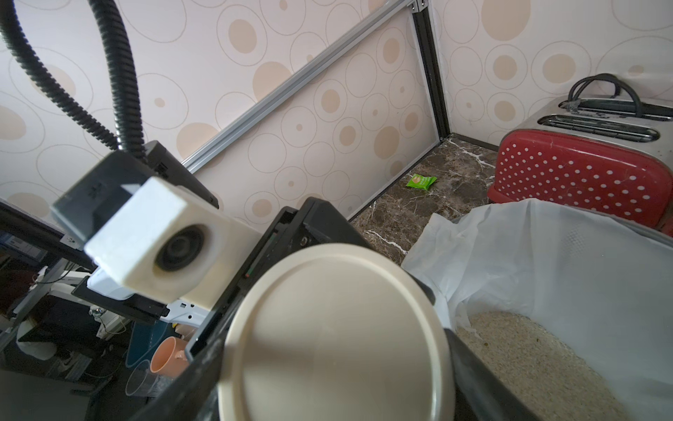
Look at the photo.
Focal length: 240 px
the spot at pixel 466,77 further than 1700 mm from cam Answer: No.
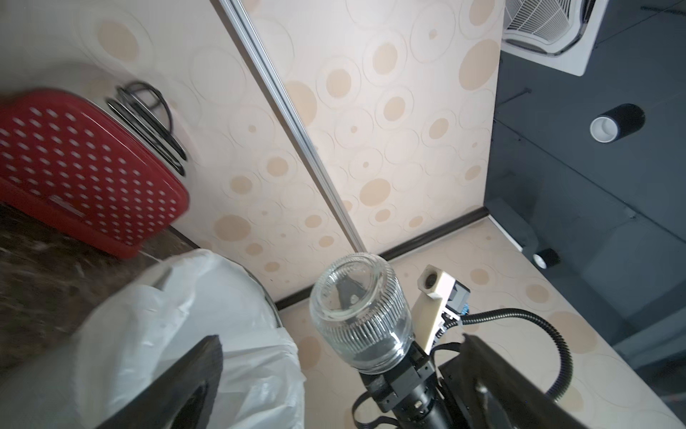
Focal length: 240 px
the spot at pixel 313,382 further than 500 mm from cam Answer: Yes.
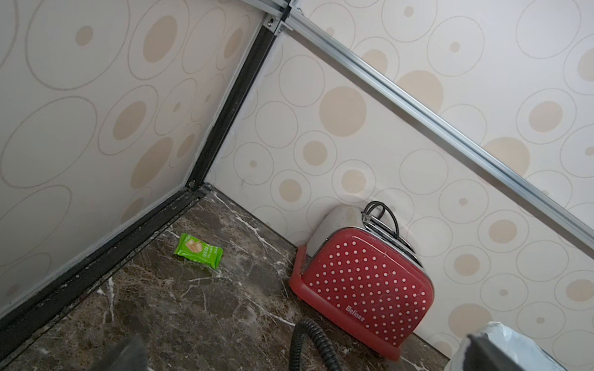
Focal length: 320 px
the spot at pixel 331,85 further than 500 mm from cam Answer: Yes.
